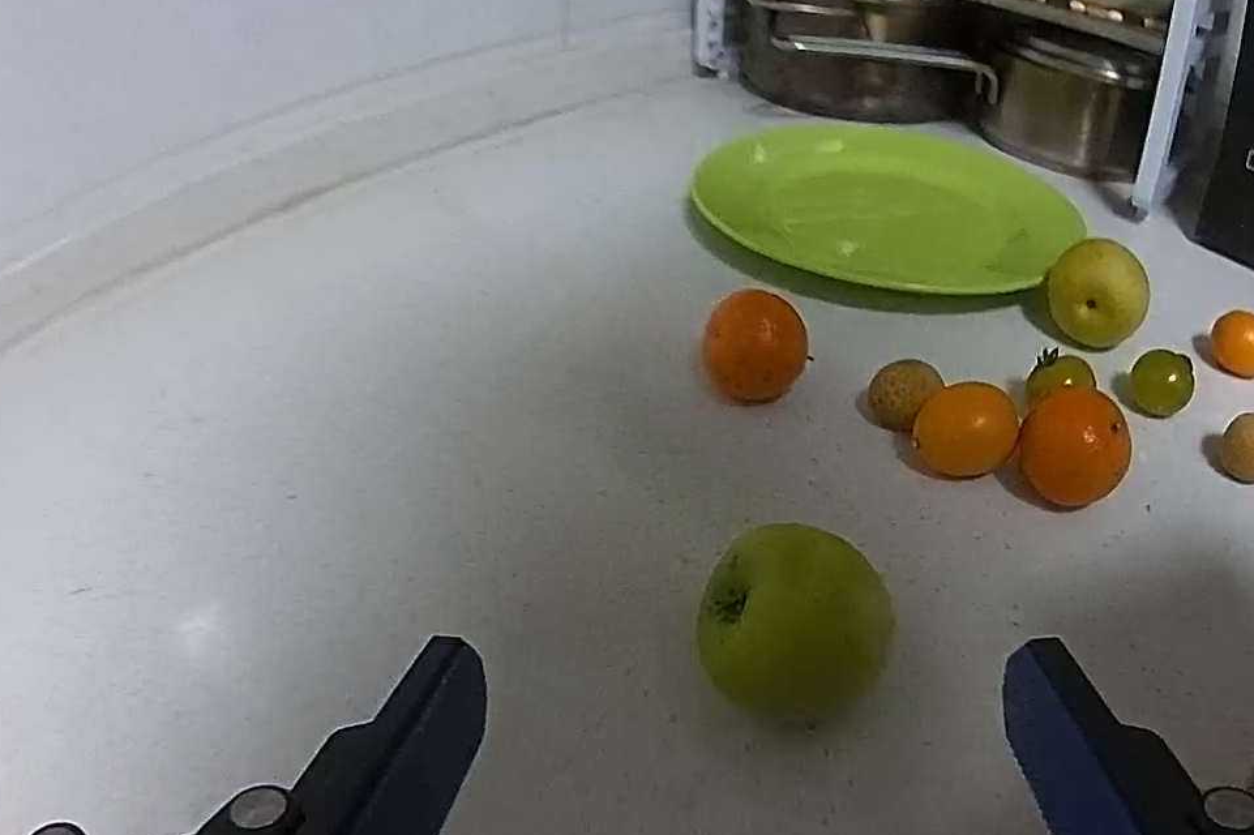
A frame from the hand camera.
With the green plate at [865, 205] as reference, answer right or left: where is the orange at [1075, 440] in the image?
Right
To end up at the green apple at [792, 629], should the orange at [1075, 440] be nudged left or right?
Left
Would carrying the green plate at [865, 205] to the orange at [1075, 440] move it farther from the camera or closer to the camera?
Closer
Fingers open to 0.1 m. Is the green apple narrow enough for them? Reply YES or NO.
YES
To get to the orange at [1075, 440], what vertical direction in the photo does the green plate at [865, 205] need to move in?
Down
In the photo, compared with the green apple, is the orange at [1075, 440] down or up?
Up
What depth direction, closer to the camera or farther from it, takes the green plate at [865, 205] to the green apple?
Closer
